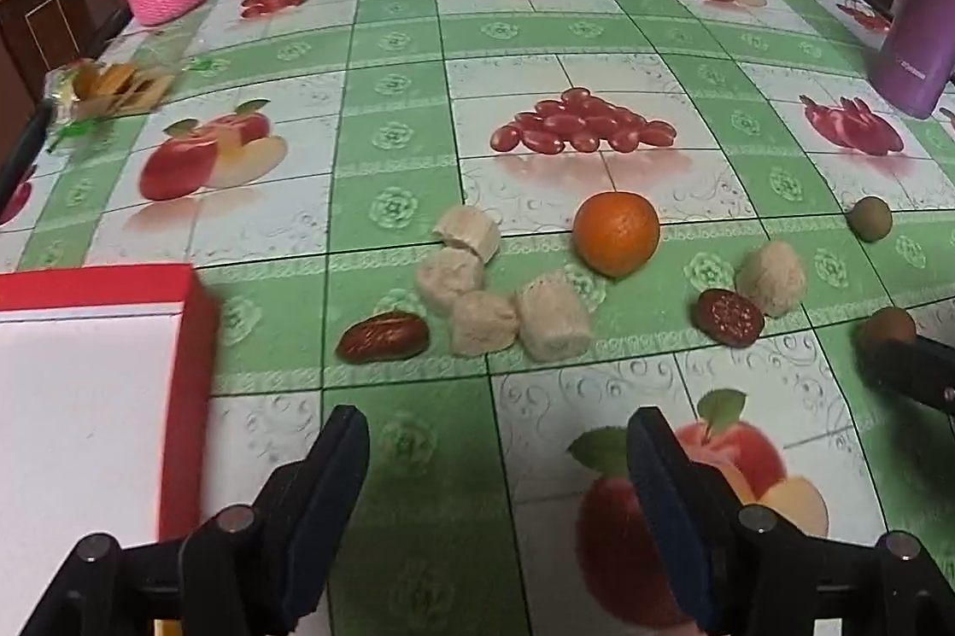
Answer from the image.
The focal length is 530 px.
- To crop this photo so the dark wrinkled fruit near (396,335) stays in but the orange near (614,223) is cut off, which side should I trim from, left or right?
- Right
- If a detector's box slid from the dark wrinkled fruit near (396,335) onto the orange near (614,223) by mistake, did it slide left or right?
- Right
